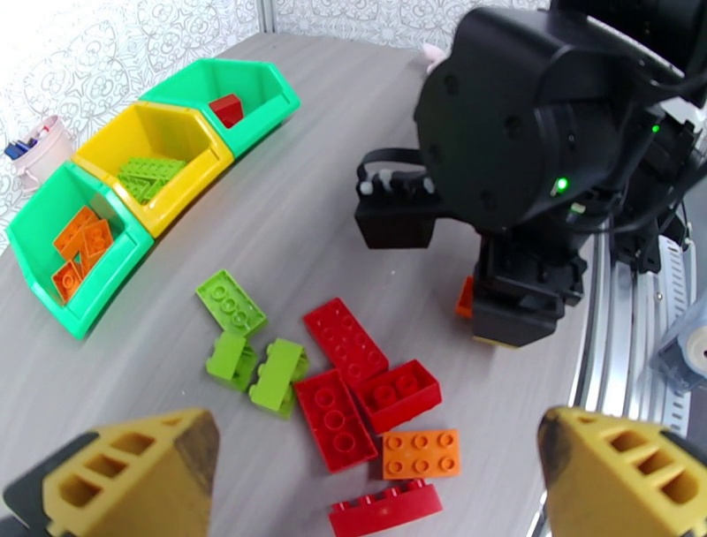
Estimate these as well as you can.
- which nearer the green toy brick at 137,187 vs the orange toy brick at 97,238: orange toy brick
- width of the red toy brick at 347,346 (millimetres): 31
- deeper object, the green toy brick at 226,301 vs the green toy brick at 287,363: green toy brick at 226,301
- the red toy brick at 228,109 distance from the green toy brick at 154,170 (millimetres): 125
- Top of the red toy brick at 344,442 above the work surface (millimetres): 23
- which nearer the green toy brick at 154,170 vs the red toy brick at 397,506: red toy brick
